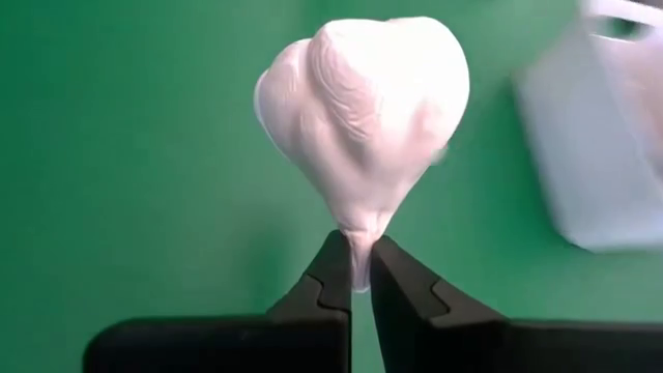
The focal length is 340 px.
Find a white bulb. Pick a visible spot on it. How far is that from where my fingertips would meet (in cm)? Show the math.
Where the fingertips would meet: pixel (364, 245), depth ≈ 10.9 cm
White bulb: pixel (363, 89), depth ≈ 8.8 cm
Forward = object depth - fingertip depth = 8.8 - 10.9 = -2.1 cm
Right of the fingertips ≈ -0.2 cm
Down from the fingertips ≈ -4.4 cm
Total distance = sqrt(forward^2 + right^2 + down^2) = sqrt((-2.1)^2 + (-0.2)^2 + (-4.4)^2) = 4.9 cm
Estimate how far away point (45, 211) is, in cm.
17.2
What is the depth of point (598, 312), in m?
0.251
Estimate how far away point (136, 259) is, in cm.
17.6
